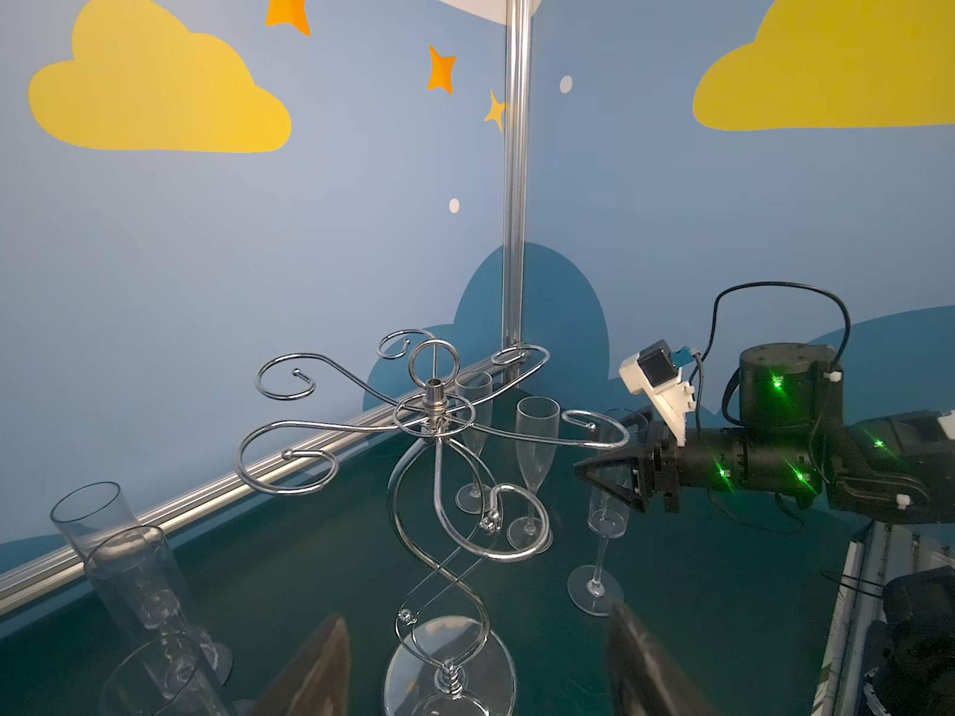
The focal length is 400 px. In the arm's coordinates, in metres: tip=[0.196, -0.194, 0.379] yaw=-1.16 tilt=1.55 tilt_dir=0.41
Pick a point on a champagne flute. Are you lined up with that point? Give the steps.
Champagne flute: at (535, 463)
Going straight down, the gripper lands: below the picture
Error right in the picture ≈ 0.090 m
Error up in the picture ≈ 0.365 m
Picture right, in the arm's axes = (cos(yaw), sin(yaw)) = (cos(-1.16), sin(-1.16)) = (0.399, -0.917)
Picture up, in the arm's axes = (-sin(yaw), cos(yaw)) = (0.917, 0.399)
Move = error right · picture right + error up · picture up = 0.090 · (0.399, -0.917) + 0.365 · (0.917, 0.399) = (0.371, 0.063) m
New position = tip + move = (0.196, -0.194) + (0.371, 0.063) = (0.567, -0.131) m
Length of the move = √(0.371² + 0.063²) = 0.376 m
Lined up (within 0.02 m)? 0.376 ≥ 0.02, so no
